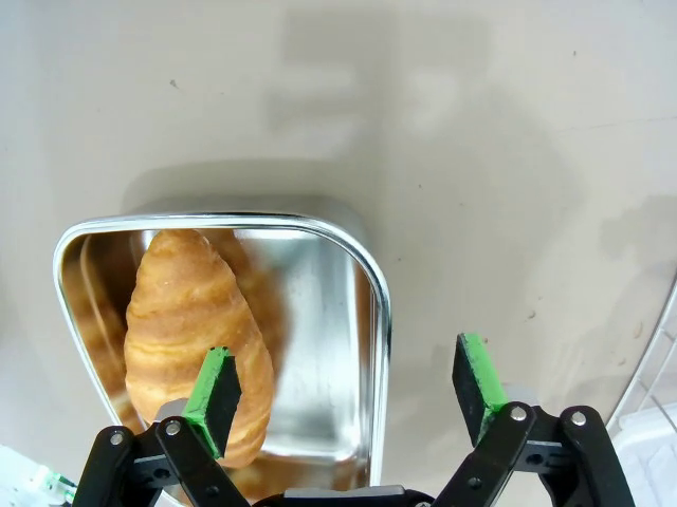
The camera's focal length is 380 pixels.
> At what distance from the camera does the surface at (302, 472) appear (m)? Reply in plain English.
About 0.222 meters from the camera.
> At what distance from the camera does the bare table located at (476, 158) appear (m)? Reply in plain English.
About 0.143 meters from the camera.
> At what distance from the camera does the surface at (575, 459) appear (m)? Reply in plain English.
About 0.073 meters from the camera.
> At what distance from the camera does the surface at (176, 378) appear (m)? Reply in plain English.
About 0.144 meters from the camera.
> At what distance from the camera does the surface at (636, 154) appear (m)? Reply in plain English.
About 0.132 meters from the camera.
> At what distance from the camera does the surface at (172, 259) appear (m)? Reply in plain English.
About 0.136 meters from the camera.
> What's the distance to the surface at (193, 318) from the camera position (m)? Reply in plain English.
The depth is 0.142 meters.
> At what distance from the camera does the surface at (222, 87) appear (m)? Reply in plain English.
I'd estimate 0.139 meters.
